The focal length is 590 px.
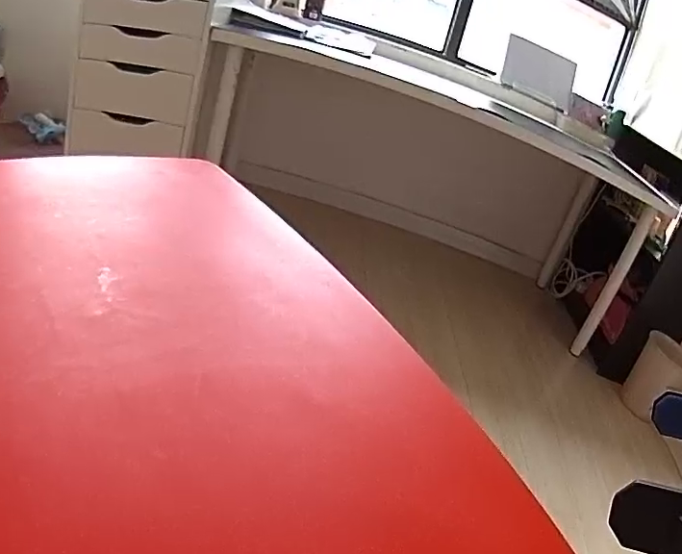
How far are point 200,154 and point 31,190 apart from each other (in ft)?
3.46

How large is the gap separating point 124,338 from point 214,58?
126.4cm

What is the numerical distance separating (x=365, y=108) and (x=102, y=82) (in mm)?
941

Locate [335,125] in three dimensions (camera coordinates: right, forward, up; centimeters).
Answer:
(0.0, 209.8, 54.6)

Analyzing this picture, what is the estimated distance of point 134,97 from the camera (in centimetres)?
146.9

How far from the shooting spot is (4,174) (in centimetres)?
62.6

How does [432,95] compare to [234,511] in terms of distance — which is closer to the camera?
[234,511]

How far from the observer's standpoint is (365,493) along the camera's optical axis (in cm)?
36.5

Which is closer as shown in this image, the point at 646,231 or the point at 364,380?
the point at 364,380

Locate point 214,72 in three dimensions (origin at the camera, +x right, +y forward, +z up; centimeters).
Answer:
(-31.1, 153.1, 56.7)

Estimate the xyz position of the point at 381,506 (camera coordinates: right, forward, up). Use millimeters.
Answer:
(30, 361, -144)

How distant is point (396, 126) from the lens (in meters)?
2.10

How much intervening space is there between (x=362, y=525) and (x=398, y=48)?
1962 millimetres

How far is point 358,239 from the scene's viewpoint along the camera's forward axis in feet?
6.70

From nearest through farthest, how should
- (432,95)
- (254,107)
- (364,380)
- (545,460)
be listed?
(364,380) → (545,460) → (432,95) → (254,107)

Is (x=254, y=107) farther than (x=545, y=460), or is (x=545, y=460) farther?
(x=254, y=107)

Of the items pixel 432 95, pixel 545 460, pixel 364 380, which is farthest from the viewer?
pixel 432 95

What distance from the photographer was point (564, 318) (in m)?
2.11

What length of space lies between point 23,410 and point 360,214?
196.3cm

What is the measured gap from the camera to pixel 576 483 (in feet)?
4.21

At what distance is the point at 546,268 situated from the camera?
7.428 feet

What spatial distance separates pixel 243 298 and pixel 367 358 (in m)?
0.12

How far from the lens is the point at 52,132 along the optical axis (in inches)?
73.05
